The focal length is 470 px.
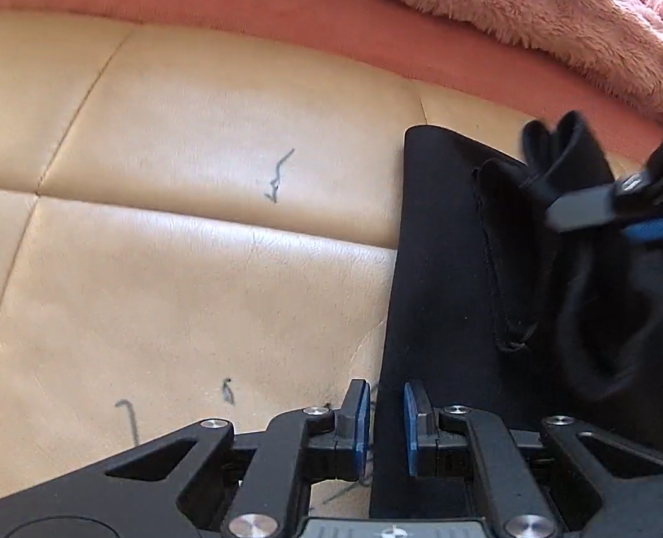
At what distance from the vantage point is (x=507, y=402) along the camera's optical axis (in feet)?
0.55

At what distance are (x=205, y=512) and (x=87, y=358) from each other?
0.10 metres

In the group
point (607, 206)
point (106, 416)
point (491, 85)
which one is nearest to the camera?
point (106, 416)

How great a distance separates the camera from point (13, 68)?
0.21 meters

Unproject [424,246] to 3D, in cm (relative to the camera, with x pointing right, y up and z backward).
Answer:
(4.0, 1.0, -20.1)

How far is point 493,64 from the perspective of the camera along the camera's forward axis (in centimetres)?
34.3

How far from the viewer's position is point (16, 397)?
13.2cm

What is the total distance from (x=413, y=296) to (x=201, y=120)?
0.14m

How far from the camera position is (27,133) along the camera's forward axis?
0.629 ft

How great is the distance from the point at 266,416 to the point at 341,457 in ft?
0.22

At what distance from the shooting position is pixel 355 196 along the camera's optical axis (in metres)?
0.23

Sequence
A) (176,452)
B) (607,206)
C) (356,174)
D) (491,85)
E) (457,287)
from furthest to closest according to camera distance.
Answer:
1. (491,85)
2. (356,174)
3. (457,287)
4. (607,206)
5. (176,452)

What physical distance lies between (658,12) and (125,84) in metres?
1.13

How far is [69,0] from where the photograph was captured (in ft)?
0.85

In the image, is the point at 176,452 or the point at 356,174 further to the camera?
the point at 356,174

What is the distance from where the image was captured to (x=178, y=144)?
21.4cm

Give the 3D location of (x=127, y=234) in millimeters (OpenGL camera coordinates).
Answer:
(-84, 14, -180)

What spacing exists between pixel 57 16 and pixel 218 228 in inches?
8.69

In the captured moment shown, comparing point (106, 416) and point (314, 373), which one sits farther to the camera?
point (314, 373)

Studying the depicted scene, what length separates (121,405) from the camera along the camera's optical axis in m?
0.14

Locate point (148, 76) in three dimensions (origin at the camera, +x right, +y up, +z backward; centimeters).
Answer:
(-10.6, 10.8, -23.7)

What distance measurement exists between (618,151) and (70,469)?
458 mm

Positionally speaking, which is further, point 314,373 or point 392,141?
point 392,141
